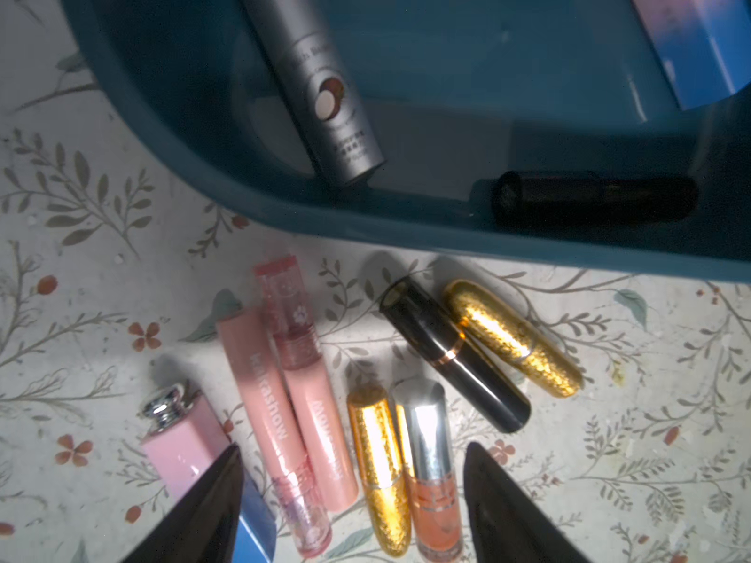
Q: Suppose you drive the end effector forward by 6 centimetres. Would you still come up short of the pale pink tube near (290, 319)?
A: no
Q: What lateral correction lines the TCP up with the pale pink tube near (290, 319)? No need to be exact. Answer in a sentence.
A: Measured left/right from the fingertips, the pale pink tube near (290, 319) sits 1 inch left.
